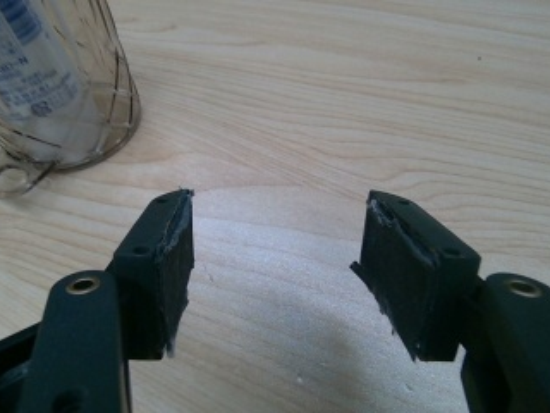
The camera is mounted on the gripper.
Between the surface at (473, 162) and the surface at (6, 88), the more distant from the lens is the surface at (473, 162).
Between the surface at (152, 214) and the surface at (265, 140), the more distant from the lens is the surface at (265, 140).
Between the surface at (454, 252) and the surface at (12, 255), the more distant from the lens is the surface at (12, 255).
